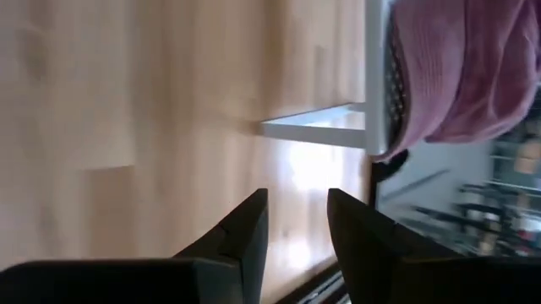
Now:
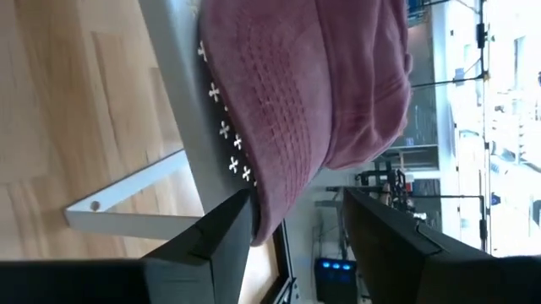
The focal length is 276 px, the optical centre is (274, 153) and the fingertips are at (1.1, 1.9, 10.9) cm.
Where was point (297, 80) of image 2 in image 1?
[440, 55]
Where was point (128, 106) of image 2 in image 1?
[299, 69]
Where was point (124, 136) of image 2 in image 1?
[295, 89]
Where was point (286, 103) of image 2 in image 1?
[432, 65]
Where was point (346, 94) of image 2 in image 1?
[474, 71]
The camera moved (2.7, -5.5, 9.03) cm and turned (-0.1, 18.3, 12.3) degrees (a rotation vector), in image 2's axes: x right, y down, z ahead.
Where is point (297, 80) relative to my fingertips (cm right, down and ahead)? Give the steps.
Same point in image 1: (440, 55)
Lens distortion: small, but there's too little parallax to triangulate reliably
Depth: about 13.1 cm
Right of the camera = (x - centre x) * depth / focal length = (297 - 274) * 13.1 / 276 = 1.1 cm
Down from the camera = (y - centre y) * depth / focal length = (80 - 153) * 13.1 / 276 = -3.5 cm
From the fingertips = (right, down, depth) - fingertips = (1.1, -3.5, 13.1) - (1.1, 1.9, 10.9) = (0.0, -5.4, 2.2) cm
If I closed now, would that point be between the fingertips? no
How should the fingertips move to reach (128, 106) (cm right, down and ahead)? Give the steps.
Same point in image 1: (299, 69)
Lens distortion: small
With the camera's turn undone = (299, 69) rotated by (0.1, -18.3, -12.3) degrees = (191, 72)
Disparity in x = 191 - 128 = 63 px
Pixels from centre = 191 - 274 = -83 px
Depth = (focal length * move right - pixels from centre * move ahead) / disparity = (276 * 2.7 - (-83) * 9.03) / 63 = (745.2 - (-749.49)) / 63 = 1494.69 / 63 = 23.7 cm
Right of the camera: about -12.7 cm
Down from the camera: about -4.0 cm
From the fingertips = (right, down, depth) - fingertips = (-12.7, -4.0, 23.7) - (1.1, 1.9, 10.9) = (-13.8, -5.9, 12.8) cm
If I closed now, would that point be between the fingertips? no
